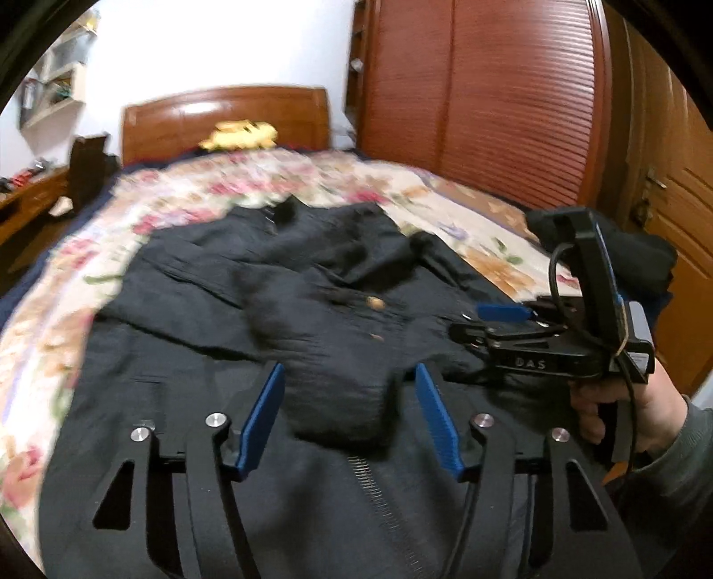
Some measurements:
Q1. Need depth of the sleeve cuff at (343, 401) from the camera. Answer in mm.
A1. That's 143 millimeters.

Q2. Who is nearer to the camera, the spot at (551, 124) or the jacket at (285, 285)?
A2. The closer one is the jacket at (285, 285).

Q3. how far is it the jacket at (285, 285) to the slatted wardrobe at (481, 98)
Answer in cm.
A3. Looks like 103.2 centimeters.

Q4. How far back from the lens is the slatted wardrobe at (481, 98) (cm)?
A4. Around 72.2 centimeters.

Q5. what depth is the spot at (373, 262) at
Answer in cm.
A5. It's 32.9 centimeters away.

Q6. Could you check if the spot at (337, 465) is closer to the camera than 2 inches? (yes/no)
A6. No

